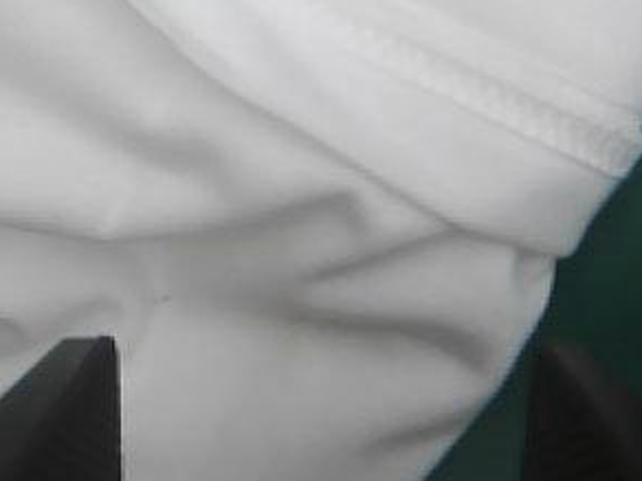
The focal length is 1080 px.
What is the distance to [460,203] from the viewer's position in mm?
164

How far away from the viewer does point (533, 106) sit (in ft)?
0.534

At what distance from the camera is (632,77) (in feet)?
0.527

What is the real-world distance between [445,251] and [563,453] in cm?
6.7

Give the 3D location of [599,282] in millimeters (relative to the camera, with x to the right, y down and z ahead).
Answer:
(45, 7, 180)

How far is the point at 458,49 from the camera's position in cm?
16.5

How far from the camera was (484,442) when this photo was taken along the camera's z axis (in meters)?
0.191

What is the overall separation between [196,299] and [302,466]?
0.110 ft

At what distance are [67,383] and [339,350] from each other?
0.085 metres

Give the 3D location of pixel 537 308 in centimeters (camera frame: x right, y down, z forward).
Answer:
(3.5, 1.1, 17.7)

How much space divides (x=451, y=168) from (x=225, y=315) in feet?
0.167

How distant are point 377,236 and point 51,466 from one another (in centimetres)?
8.2

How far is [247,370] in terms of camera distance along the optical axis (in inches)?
7.49

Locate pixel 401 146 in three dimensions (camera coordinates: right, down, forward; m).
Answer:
(0.012, -0.014, 0.166)

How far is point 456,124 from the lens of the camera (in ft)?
0.541

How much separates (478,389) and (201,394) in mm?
48

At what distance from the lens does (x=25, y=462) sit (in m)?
0.092

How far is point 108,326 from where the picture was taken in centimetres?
19.3
